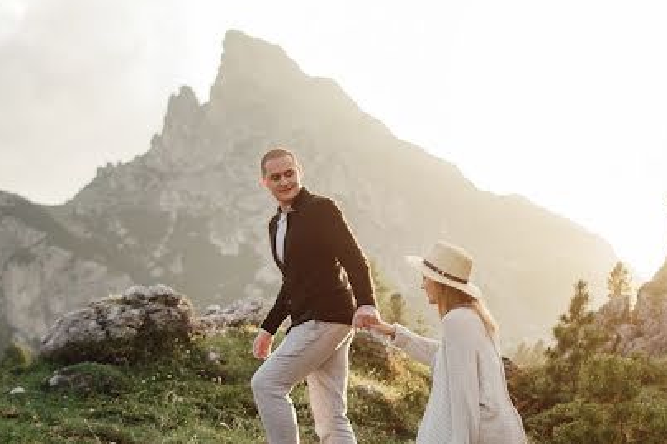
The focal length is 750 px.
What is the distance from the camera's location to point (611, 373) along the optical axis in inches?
403

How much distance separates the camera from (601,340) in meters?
16.4

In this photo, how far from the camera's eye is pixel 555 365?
52.8 ft

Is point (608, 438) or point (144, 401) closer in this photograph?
point (608, 438)

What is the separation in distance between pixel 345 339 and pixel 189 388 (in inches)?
295

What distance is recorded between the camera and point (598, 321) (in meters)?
26.9

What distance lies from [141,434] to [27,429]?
5.15 feet

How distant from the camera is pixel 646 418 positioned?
969 centimetres

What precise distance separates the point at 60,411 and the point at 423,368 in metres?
10.4

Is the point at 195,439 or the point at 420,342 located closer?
the point at 420,342

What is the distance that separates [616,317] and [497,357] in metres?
23.2

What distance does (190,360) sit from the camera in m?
15.2

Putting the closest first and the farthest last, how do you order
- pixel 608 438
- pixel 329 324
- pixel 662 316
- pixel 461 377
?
pixel 461 377
pixel 329 324
pixel 608 438
pixel 662 316

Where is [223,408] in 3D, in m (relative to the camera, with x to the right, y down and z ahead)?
(-1.93, 3.32, 12.97)

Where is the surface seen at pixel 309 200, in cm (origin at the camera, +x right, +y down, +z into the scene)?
(-23, -18, 734)

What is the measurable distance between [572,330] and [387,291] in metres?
38.9

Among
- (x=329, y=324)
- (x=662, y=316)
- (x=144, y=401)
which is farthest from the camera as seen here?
(x=662, y=316)

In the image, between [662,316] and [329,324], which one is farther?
[662,316]

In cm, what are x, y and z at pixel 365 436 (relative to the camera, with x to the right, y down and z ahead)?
(56, 373, 1266)

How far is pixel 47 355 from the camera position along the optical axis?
15488 mm

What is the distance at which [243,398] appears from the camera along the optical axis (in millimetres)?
13559

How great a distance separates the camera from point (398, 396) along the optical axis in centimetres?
1507

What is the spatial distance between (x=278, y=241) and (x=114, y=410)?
6121mm
